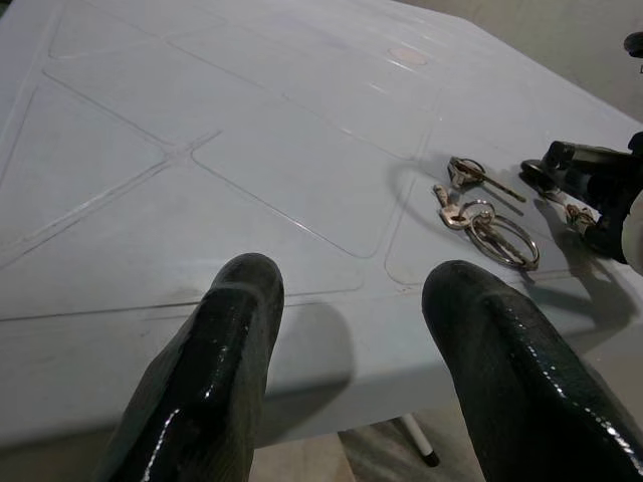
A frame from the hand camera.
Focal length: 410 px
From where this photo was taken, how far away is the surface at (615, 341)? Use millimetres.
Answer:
203 millimetres
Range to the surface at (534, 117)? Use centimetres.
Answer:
41.0 centimetres
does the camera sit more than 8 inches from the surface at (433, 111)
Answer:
yes
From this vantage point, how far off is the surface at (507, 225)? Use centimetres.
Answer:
23.0 centimetres
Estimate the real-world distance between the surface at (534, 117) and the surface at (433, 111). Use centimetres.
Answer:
14.0 centimetres
